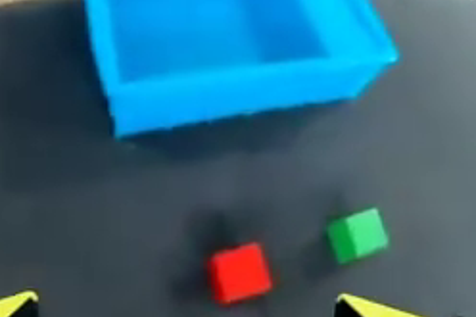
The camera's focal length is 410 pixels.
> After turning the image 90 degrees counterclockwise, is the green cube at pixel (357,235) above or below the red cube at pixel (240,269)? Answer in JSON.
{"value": "above"}
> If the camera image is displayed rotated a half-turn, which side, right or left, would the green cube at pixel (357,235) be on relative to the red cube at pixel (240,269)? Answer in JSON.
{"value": "left"}
